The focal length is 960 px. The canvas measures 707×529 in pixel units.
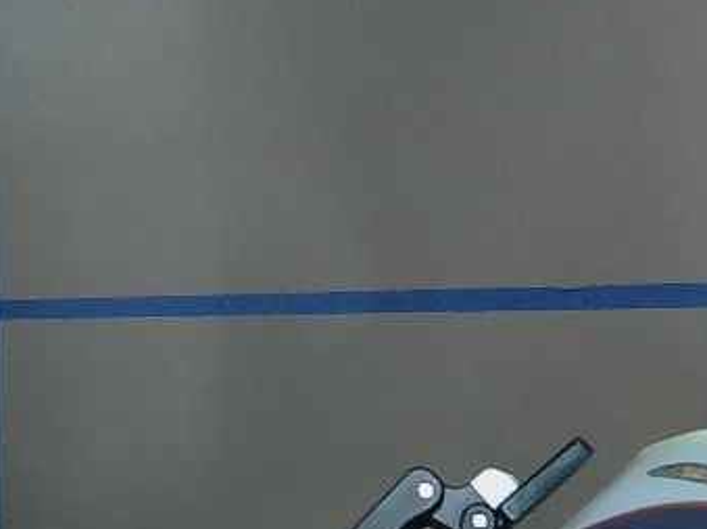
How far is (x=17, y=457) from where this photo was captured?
51.4 centimetres

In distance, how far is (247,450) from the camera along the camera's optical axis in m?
0.457

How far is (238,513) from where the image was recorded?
18.00 inches

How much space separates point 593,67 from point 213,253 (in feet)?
0.644

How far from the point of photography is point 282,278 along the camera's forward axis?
452 mm

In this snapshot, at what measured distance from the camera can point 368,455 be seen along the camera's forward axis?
0.430 m

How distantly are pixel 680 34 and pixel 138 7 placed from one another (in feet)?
0.861

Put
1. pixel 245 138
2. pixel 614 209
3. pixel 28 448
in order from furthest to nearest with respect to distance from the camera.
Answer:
pixel 28 448, pixel 245 138, pixel 614 209

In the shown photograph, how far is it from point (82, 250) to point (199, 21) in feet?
0.420

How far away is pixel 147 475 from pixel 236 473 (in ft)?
0.166

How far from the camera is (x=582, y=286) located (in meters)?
0.391

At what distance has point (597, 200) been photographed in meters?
0.390

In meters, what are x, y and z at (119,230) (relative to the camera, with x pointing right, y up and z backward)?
(-0.114, 0.017, -0.492)

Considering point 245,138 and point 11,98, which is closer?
point 245,138

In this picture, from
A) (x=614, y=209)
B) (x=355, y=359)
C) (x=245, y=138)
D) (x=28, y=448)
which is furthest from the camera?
(x=28, y=448)

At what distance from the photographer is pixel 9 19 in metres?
0.526

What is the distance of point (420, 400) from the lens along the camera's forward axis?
420 millimetres

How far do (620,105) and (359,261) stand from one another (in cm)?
13.3

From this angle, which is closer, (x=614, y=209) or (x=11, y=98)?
(x=614, y=209)

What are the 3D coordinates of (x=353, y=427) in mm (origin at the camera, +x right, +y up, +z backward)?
(0, -74, -433)

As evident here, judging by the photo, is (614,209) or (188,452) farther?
(188,452)

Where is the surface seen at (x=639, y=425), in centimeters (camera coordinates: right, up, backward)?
(11.6, -6.6, -37.9)

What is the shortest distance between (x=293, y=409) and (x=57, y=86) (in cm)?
20.8
